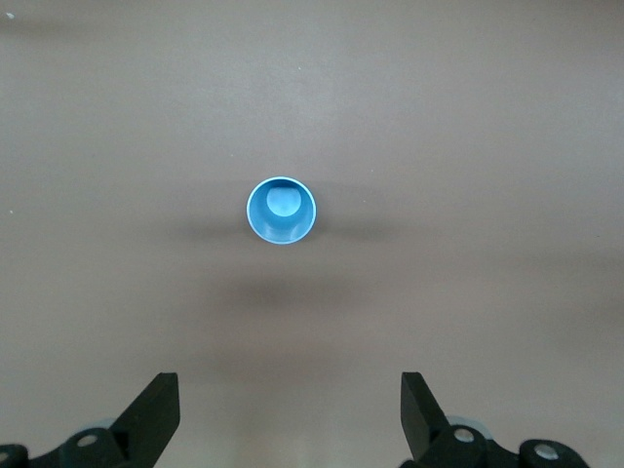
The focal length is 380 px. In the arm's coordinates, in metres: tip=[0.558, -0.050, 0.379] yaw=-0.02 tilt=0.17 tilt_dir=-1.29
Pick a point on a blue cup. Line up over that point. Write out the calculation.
Blue cup: at (280, 205)
Spot straight below the gripper: (292, 217)
Error right in the image ≈ -0.017 m
Error up in the image ≈ 0.015 m
Image right, in the arm's axes = (cos(yaw), sin(yaw)) = (cos(-0.02), sin(-0.02)) = (1.000, -0.020)
Image up, in the arm's axes = (-sin(yaw), cos(yaw)) = (0.020, 1.000)
Move = error right × image right + error up × image up = -0.017 × (1.000, -0.020) + 0.015 × (0.020, 1.000) = (-0.017, 0.015) m
Goal = tip + move = (0.558, -0.050) + (-0.017, 0.015) = (0.541, -0.035) m
Distance to move = √((-0.017)² + 0.015²) = 0.023 m
Lined up already (within 0.02 m)? 0.023 ≥ 0.02, so no
